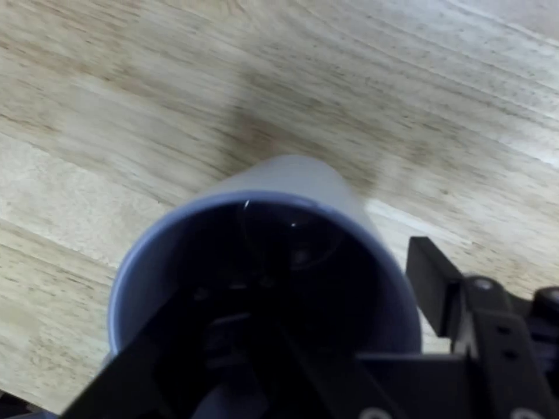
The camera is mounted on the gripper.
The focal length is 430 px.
the spot at pixel column 29, row 352 camera range: 27.9 centimeters
sensor-to-spot at pixel column 370, row 124 distance: 21.9 centimeters
deeper object, the spot at pixel column 23, row 337 vs the spot at pixel column 527, row 83: the spot at pixel column 23, row 337
sensor-to-spot at pixel column 449, row 110 distance: 21.4 centimeters
camera depth of the spot at pixel column 381, row 46: 21.0 centimeters
